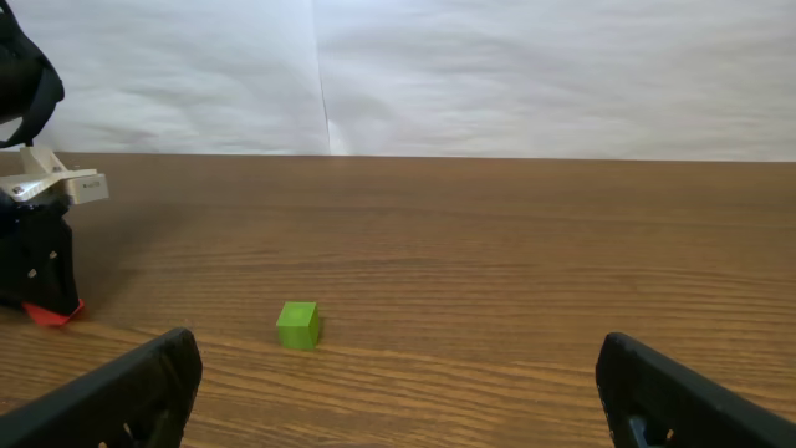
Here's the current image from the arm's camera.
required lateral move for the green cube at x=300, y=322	left
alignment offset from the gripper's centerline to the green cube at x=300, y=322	7.9 cm left, then 14.4 cm down
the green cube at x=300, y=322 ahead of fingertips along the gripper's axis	17.3 cm
